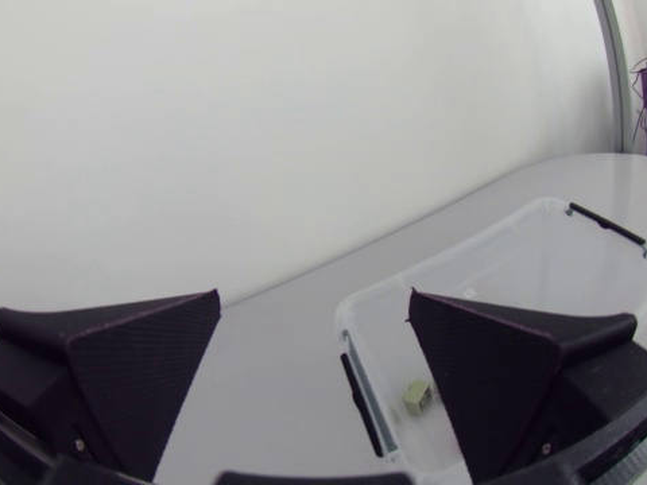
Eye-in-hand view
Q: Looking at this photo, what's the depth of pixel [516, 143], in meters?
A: about 0.694 m
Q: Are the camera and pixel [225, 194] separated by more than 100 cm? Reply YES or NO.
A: NO
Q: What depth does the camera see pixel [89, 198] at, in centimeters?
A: about 48.0 cm
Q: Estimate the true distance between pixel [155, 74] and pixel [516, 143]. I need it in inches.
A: about 34.8 in
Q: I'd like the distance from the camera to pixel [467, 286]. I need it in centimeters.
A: about 29.3 cm
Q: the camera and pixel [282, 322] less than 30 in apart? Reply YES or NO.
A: YES
